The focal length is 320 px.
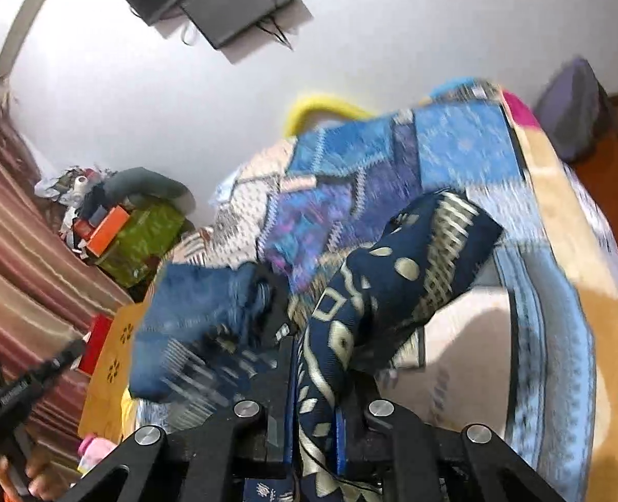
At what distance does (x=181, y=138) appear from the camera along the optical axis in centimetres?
149.5

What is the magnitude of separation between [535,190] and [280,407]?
542 mm

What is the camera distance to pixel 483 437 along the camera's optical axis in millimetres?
58

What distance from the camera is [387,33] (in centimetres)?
104.2

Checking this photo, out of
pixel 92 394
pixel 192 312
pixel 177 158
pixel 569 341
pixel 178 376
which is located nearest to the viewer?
pixel 569 341

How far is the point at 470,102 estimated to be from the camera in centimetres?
54.5

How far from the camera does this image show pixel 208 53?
3.827 ft

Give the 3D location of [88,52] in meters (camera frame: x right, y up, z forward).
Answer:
(-1.131, 1.052, 1.108)

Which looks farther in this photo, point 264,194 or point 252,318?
point 264,194

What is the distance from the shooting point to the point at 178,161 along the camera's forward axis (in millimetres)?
1606

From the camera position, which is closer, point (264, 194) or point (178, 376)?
point (178, 376)

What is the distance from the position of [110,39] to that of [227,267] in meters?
1.45

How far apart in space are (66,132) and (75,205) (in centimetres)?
53.2

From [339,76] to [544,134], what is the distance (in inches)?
37.32

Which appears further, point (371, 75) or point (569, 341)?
point (371, 75)

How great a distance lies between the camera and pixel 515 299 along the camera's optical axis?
25.7cm

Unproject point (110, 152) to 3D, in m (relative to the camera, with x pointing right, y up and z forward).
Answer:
(-1.174, 0.602, 1.567)

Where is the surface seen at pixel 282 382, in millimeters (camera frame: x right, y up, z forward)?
(-8, -38, 88)

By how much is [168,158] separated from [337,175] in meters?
1.31

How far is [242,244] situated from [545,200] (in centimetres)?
58.0

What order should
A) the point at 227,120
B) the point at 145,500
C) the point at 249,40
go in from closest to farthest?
the point at 145,500 → the point at 249,40 → the point at 227,120

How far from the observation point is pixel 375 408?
0.07 meters

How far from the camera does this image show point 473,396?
214 millimetres
